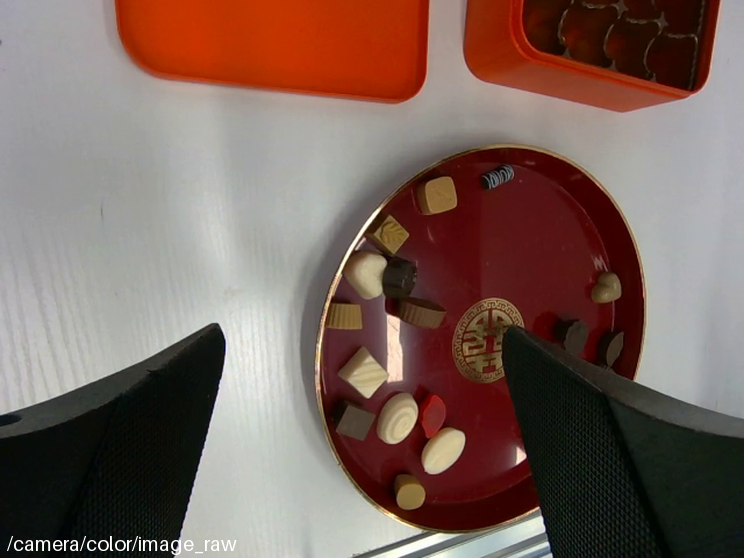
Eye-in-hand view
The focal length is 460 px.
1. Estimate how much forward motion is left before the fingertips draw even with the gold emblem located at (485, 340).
11.6 cm ahead.
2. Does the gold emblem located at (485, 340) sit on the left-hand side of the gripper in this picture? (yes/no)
no
